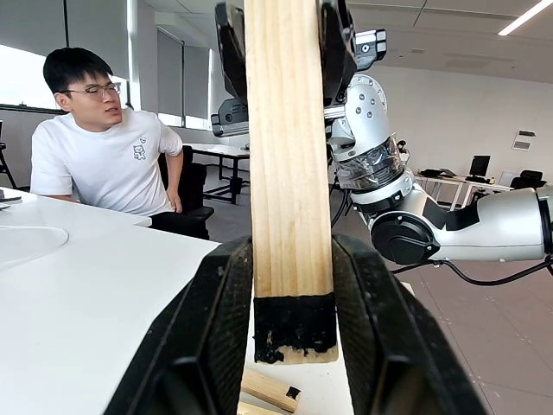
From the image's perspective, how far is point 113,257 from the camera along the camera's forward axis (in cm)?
59.2

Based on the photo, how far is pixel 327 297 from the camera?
0.09m

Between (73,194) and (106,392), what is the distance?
963 mm

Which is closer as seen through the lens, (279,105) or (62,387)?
(279,105)

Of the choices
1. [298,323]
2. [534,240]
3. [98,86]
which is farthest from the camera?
[98,86]

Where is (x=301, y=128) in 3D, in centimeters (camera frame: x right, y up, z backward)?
(0.6, 3.5, -9.5)

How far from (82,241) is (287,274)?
742 mm

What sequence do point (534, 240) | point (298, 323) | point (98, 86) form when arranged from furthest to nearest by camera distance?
point (98, 86) → point (534, 240) → point (298, 323)

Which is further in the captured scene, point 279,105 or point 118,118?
point 118,118

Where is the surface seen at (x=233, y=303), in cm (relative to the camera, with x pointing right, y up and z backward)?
(-1.3, -2.0, -6.6)

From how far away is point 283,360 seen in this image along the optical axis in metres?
0.09

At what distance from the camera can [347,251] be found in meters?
0.08

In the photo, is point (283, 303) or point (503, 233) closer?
point (283, 303)

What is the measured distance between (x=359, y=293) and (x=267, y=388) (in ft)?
1.04

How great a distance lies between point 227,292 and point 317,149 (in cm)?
5.9

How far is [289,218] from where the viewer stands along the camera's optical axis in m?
0.09

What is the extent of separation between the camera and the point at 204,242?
728mm

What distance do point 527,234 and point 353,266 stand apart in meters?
0.29

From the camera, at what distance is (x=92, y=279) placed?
19.78 inches

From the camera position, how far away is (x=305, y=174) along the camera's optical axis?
93 mm

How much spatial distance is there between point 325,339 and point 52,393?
37.1 cm

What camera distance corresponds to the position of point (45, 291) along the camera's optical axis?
1.472ft

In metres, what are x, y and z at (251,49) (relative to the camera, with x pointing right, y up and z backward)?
(-0.013, 0.065, -0.097)
